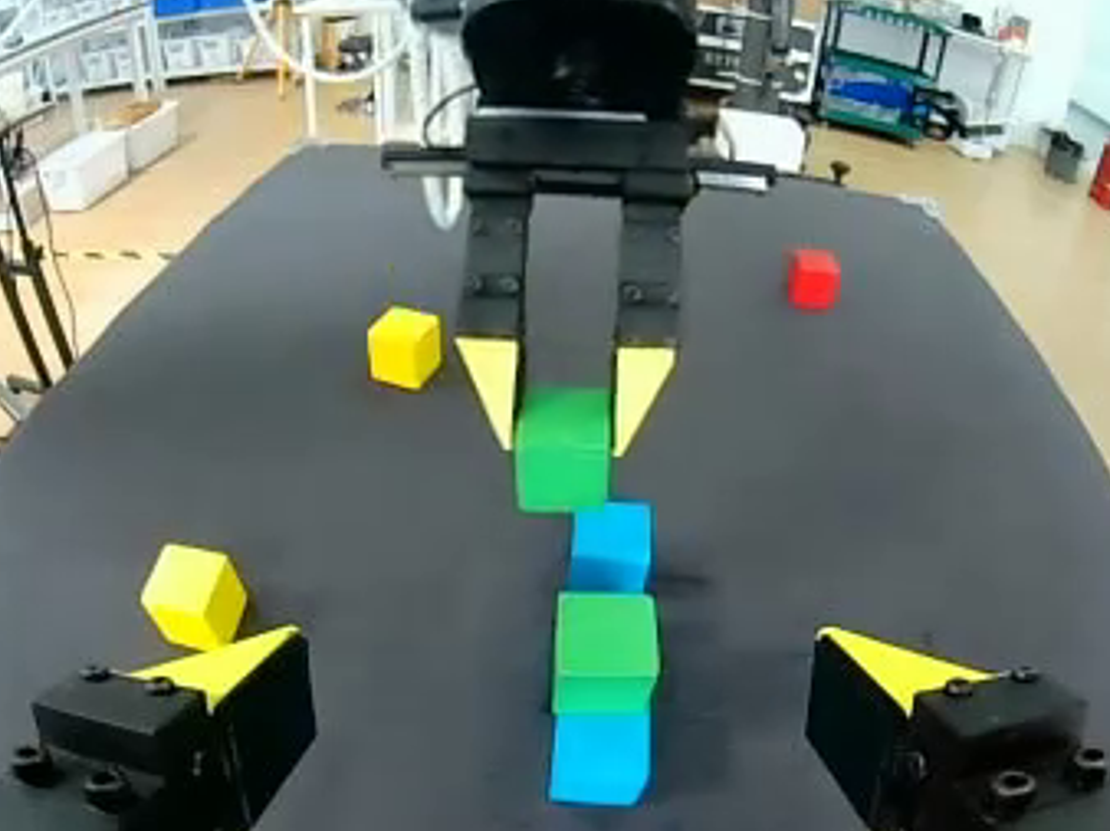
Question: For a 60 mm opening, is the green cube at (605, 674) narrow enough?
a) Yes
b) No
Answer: a) Yes

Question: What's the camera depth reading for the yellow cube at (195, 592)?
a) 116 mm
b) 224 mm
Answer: b) 224 mm

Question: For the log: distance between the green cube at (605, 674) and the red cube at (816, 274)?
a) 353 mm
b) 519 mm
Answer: a) 353 mm

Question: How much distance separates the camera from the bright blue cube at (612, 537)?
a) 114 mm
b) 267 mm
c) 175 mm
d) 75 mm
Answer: b) 267 mm

